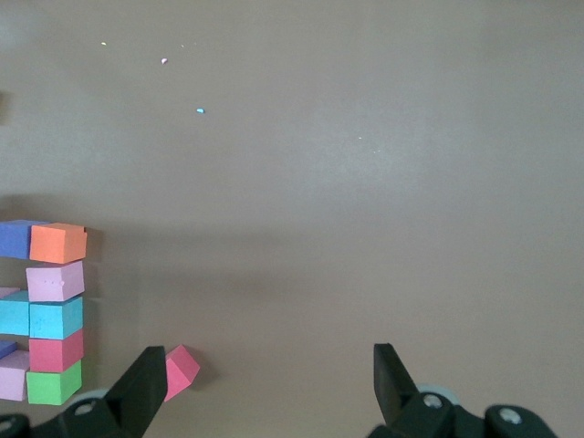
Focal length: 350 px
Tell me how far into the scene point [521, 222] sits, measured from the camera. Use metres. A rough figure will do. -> 0.63 m
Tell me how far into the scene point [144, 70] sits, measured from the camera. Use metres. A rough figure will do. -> 0.62 m
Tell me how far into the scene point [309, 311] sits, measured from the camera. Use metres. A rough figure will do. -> 0.66 m
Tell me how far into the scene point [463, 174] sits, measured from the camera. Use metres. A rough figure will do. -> 0.62 m
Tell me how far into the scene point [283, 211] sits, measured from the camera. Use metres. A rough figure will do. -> 0.64 m
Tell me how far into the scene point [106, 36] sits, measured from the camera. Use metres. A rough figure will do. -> 0.62 m
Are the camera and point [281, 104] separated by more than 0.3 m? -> yes
